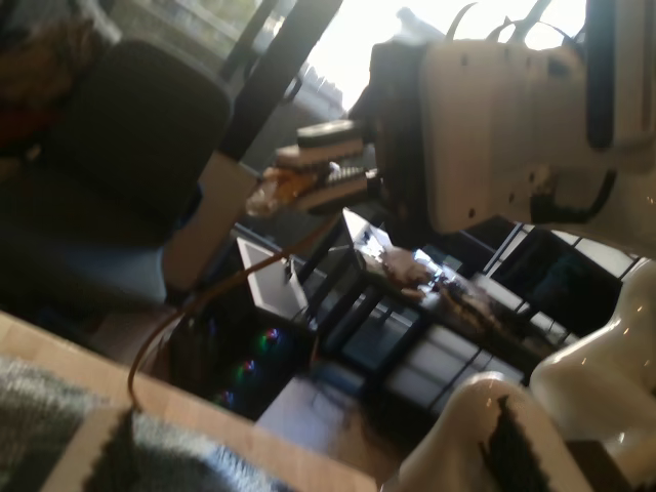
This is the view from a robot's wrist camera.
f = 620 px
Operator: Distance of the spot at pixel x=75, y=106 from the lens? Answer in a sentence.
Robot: The depth is 1.66 m.
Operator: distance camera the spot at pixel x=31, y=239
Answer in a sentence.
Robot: The depth is 1.42 m.
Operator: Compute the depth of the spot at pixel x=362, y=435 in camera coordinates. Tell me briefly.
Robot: 2.62 m.
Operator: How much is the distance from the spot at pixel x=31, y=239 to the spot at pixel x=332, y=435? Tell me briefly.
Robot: Looks like 1.47 m.
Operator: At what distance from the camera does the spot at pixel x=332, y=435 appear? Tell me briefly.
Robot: Roughly 2.48 m from the viewpoint.
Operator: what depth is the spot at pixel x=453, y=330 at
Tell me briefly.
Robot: Close to 2.13 m.
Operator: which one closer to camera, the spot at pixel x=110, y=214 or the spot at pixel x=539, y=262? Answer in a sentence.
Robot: The spot at pixel x=110, y=214 is nearer the lens.
